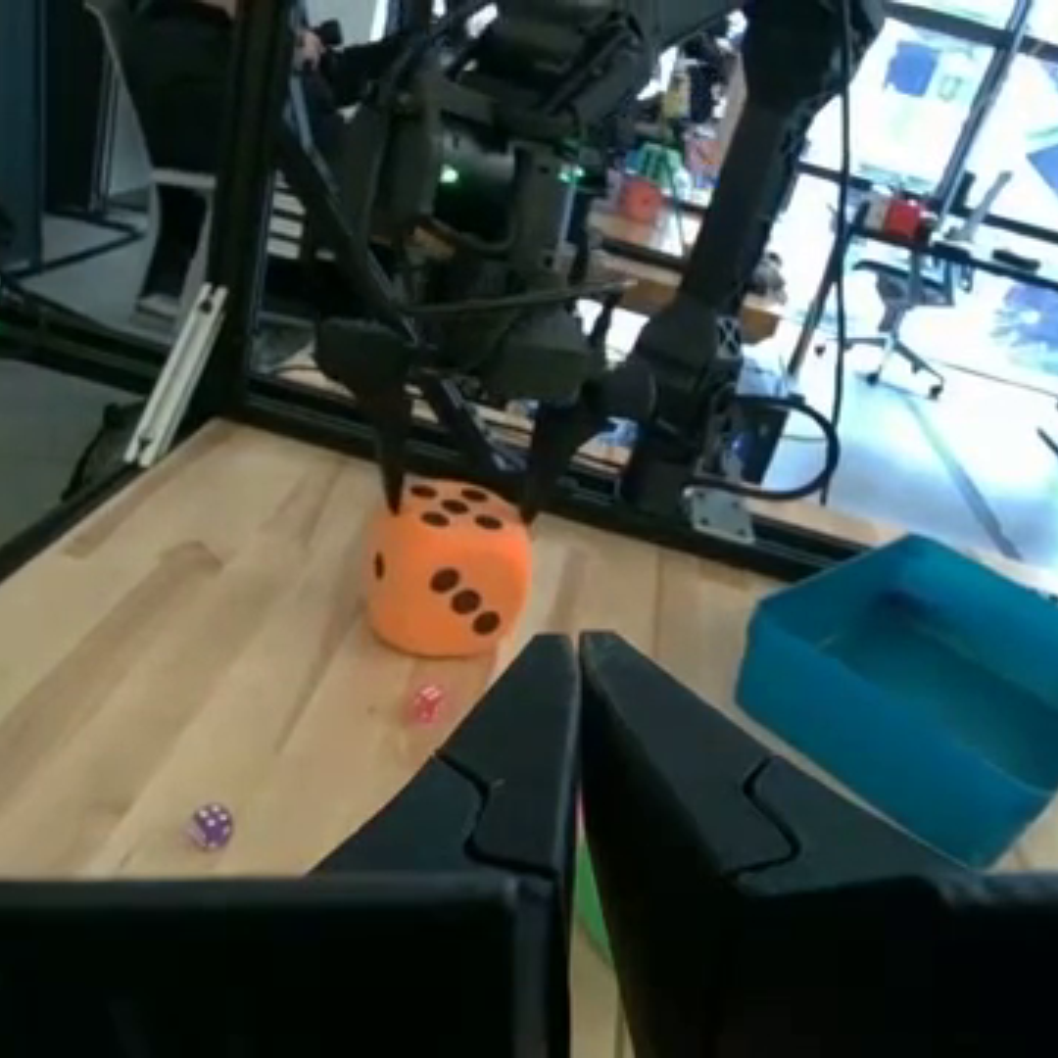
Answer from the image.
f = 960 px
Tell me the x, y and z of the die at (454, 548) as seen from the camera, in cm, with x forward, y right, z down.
(52.3, -2.6, 1.4)

